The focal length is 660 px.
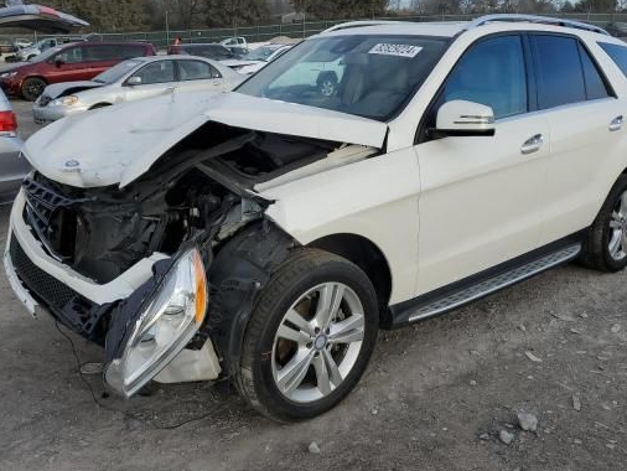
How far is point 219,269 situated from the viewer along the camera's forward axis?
2.91 meters

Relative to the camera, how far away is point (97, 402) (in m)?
3.36

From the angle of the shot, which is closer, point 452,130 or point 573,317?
point 452,130

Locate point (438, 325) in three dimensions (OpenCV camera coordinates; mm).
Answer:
(799, 576, 4202)

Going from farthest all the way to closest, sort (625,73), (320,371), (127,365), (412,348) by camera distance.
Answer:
(625,73) → (412,348) → (320,371) → (127,365)

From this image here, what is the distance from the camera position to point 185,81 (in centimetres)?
1407

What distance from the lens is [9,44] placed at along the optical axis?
52713 millimetres

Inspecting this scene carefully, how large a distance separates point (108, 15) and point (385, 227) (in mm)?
73552

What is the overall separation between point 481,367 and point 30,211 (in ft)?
8.79

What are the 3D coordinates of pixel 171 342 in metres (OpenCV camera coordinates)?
(-0.57, 0.43, 2.65)

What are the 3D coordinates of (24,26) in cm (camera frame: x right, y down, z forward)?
(-372, -269, 848)

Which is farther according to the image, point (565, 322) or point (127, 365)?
point (565, 322)

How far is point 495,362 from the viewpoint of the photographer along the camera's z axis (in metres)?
3.76

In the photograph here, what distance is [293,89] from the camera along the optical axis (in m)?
4.11

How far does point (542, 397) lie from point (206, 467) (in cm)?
174

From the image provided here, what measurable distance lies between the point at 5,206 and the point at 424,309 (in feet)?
17.8

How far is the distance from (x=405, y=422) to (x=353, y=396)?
329 mm

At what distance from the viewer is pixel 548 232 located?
4.25 m

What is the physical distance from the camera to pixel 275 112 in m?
3.24

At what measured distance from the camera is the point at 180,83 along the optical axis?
13.9 metres

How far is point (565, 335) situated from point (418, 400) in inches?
51.3

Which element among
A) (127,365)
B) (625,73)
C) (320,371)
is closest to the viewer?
(127,365)

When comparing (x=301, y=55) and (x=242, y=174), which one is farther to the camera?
(x=301, y=55)
